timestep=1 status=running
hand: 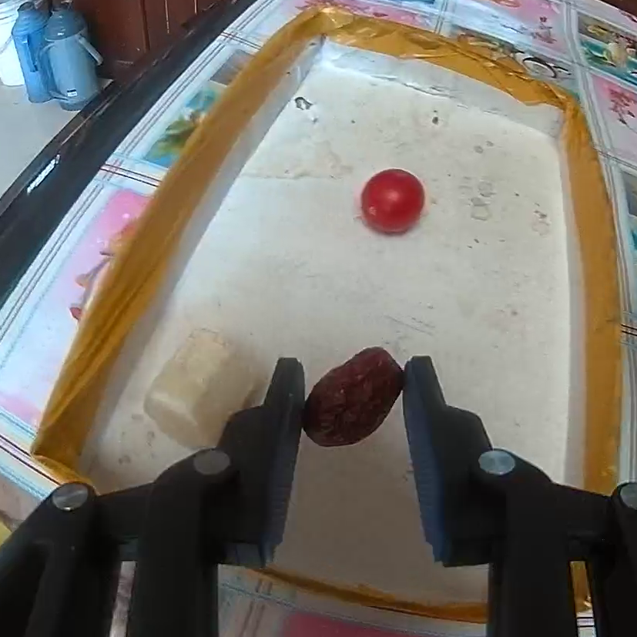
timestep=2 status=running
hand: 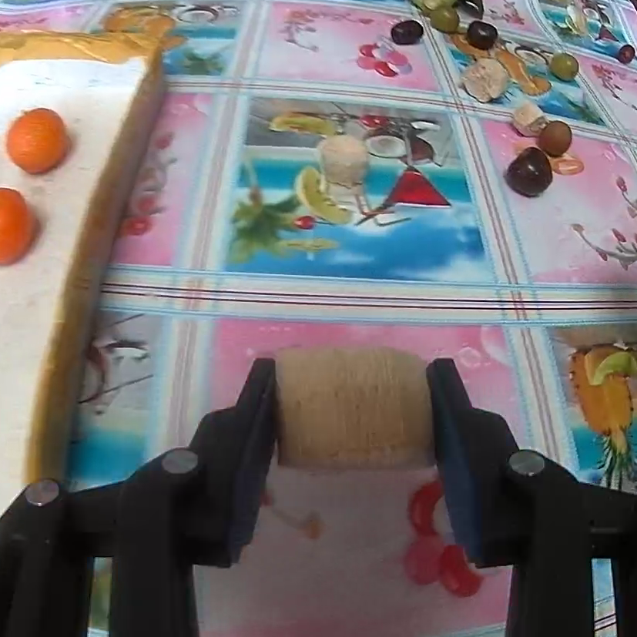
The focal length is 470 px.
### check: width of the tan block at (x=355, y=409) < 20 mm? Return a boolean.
False

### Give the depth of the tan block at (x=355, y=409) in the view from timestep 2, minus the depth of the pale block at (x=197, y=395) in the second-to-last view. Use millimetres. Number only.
-44

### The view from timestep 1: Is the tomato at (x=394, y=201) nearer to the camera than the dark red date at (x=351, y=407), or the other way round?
dark red date

